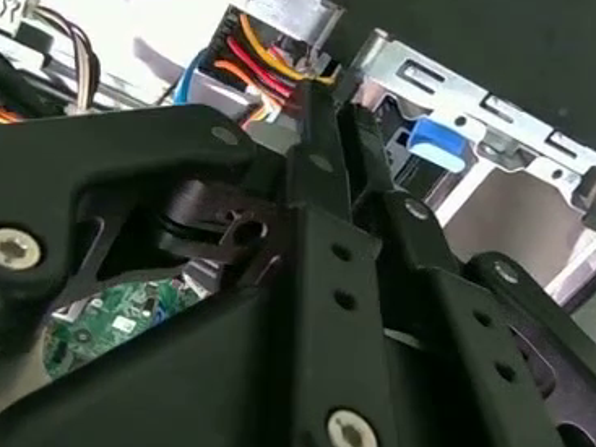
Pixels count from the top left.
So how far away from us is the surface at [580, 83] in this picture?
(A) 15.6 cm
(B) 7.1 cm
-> (A) 15.6 cm
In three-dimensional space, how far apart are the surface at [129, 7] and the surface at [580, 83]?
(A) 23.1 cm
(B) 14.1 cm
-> (A) 23.1 cm
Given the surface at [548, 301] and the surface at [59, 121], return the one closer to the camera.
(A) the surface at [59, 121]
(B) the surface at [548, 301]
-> (A) the surface at [59, 121]
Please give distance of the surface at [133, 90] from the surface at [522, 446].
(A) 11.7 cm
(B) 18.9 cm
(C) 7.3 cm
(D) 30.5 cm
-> (D) 30.5 cm
